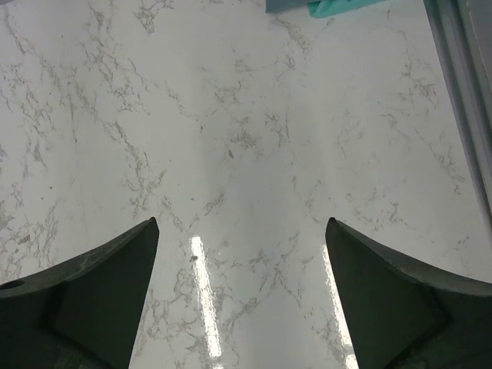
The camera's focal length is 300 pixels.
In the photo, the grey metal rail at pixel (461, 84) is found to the right of the gripper.
